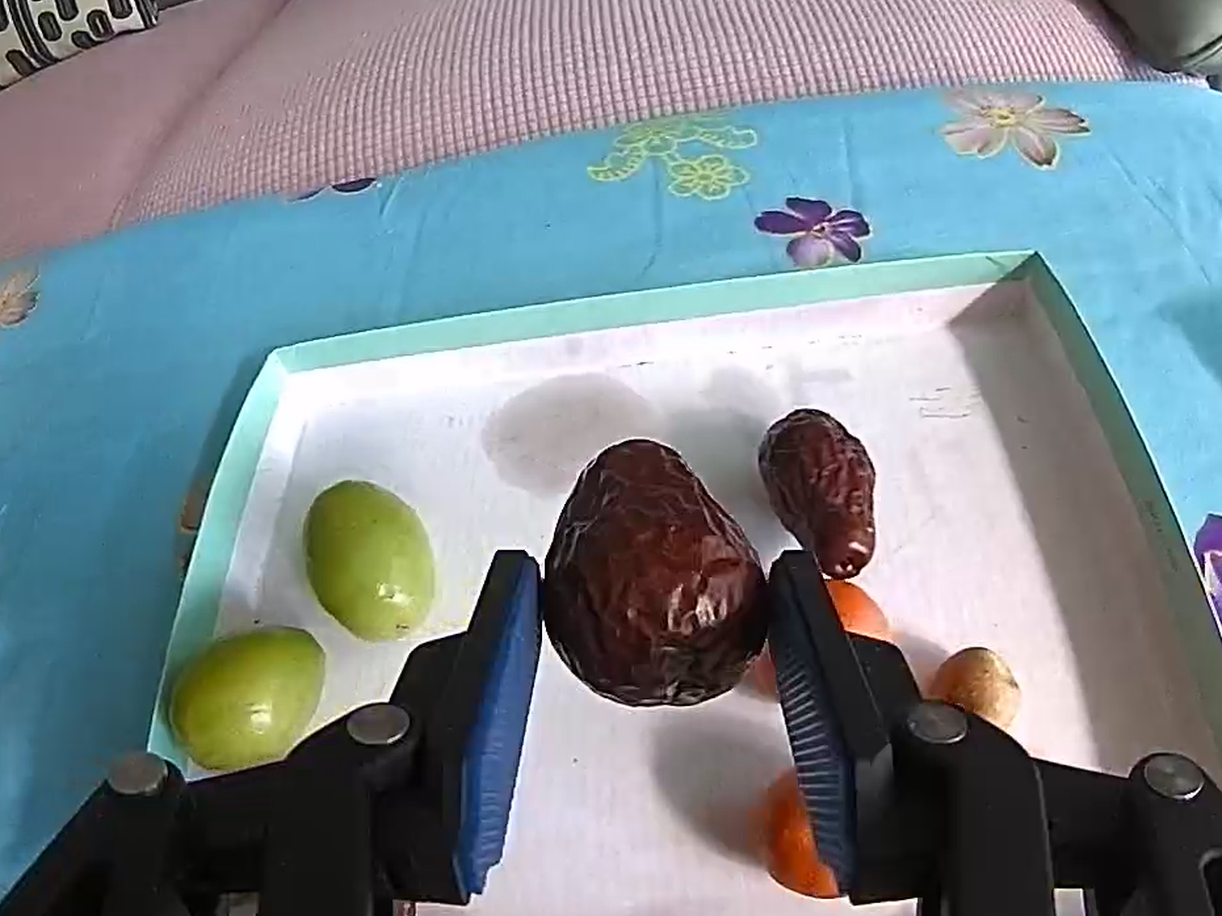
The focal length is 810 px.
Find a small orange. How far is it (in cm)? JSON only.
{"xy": [784, 823], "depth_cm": 15.9}
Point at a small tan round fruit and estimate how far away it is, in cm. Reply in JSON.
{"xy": [974, 676], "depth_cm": 17.9}
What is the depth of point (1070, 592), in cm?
20.8
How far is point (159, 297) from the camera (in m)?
0.37
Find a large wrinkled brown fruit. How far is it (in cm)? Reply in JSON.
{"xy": [653, 592], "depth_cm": 11.0}
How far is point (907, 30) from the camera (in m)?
0.45
